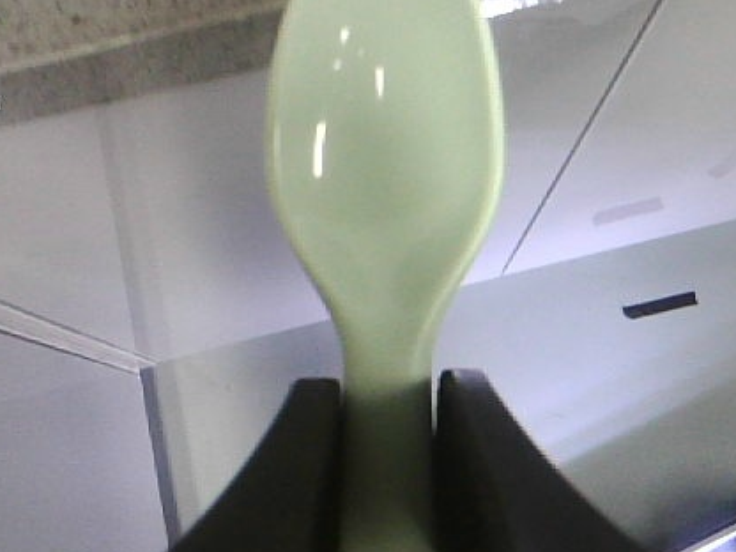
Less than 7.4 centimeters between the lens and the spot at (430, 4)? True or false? False.
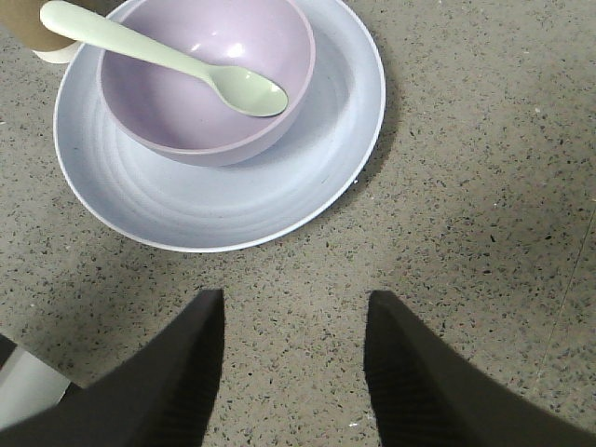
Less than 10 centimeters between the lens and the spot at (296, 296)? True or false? False.
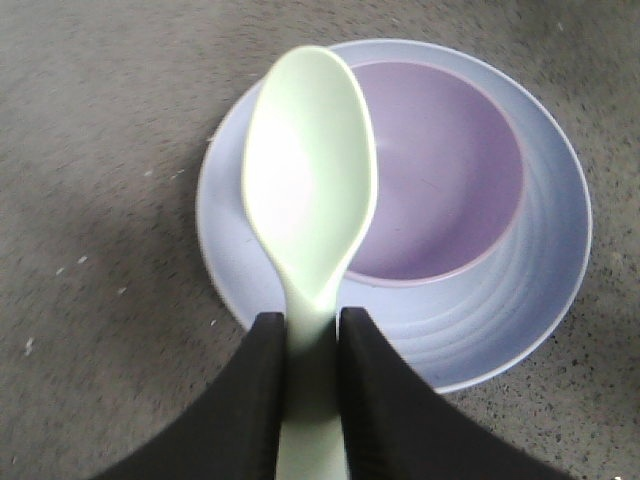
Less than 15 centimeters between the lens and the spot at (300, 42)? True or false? False.
